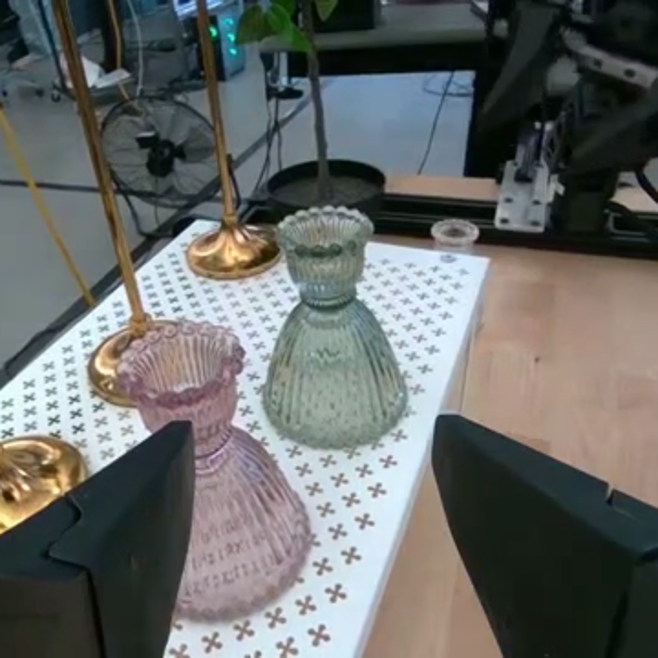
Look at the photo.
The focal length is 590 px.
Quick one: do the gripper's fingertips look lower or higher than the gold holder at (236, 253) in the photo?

lower

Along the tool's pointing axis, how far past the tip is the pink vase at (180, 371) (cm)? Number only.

6.6

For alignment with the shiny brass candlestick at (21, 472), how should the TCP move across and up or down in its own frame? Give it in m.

left: 0.107 / down: 0.081

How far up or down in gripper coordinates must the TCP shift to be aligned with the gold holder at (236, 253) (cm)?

down: 2.6

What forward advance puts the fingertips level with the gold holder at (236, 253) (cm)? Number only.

28.6

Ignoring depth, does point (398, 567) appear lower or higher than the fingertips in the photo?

lower

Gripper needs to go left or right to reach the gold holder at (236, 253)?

left

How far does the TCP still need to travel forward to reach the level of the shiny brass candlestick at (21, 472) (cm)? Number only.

11.3

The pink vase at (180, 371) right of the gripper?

no

